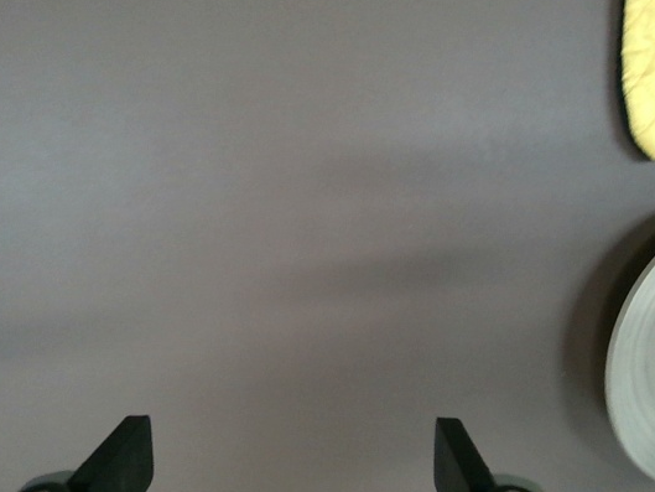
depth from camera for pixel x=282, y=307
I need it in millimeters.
410 mm
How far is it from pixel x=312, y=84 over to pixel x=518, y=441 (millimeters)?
390 mm
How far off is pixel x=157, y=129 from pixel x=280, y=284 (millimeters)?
157 mm
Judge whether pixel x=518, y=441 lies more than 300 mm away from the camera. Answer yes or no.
Yes
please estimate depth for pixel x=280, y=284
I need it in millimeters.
407 mm
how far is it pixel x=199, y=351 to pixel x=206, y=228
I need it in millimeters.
105 mm
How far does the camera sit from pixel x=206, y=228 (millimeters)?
390 mm
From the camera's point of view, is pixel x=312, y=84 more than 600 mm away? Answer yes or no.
No
